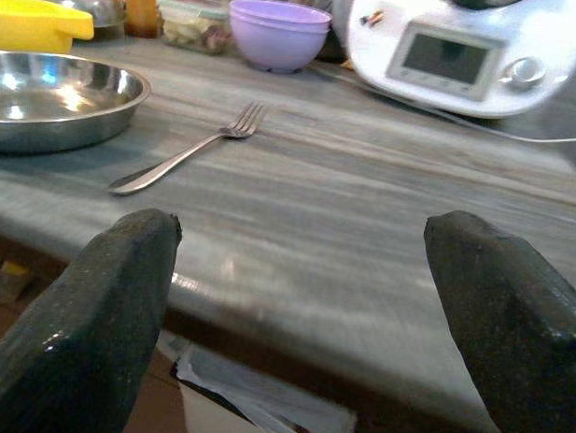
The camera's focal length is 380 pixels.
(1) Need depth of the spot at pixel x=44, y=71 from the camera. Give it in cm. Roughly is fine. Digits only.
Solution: 30
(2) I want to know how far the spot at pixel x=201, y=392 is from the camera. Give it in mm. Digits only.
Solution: 614
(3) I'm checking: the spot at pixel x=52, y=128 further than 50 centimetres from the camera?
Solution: no
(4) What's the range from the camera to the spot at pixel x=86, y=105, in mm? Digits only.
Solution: 294
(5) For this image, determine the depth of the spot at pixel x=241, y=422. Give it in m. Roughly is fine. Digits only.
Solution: 0.61
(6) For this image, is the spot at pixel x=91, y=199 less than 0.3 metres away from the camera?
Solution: yes
